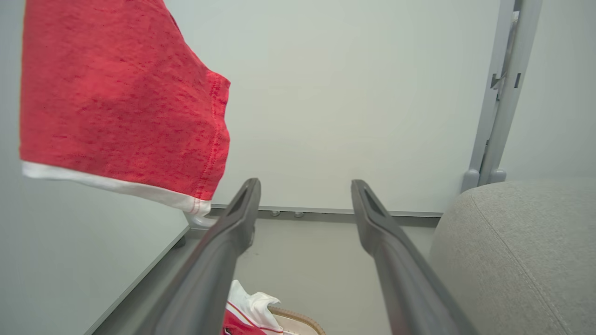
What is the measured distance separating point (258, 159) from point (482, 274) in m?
0.663

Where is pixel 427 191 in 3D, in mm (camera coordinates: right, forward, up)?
(413, 717, -78)

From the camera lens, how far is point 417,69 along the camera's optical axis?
58.3 centimetres

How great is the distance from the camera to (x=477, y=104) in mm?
584

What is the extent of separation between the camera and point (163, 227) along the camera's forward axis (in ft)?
2.405

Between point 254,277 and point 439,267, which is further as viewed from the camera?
point 254,277

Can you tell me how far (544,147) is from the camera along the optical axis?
58.4cm

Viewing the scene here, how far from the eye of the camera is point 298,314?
1.415 feet

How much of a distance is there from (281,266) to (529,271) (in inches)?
23.67

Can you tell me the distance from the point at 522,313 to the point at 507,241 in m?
0.098

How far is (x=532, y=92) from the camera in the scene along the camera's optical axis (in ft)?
1.777

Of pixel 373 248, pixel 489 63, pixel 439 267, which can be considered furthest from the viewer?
pixel 489 63

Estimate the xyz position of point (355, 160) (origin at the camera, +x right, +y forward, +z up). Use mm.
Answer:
(186, 730, 21)

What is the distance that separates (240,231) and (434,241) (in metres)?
0.529

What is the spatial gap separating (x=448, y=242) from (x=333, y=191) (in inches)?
16.37

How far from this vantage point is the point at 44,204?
0.443m

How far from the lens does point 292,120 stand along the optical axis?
0.720 meters

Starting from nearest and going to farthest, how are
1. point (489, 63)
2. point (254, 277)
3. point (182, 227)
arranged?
point (489, 63)
point (254, 277)
point (182, 227)

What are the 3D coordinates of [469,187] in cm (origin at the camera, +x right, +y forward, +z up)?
(50.9, 66.3, -6.0)

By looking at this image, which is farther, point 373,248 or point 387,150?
point 387,150

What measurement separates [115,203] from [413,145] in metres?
0.839

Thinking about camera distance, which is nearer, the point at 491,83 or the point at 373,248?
the point at 373,248

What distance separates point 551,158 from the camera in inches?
23.24
